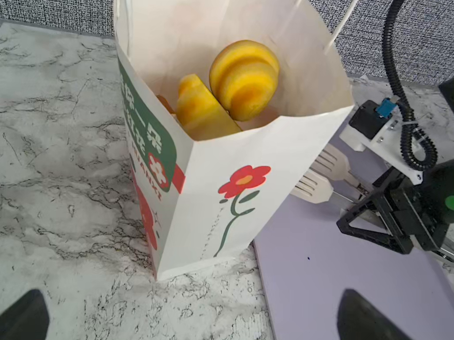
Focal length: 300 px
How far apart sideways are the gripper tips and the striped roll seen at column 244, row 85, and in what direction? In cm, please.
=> right: 4.8
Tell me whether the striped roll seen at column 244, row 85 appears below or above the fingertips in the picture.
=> Above.
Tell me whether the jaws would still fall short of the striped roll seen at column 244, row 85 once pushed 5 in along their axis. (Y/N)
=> Y.
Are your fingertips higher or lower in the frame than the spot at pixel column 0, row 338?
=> Higher.
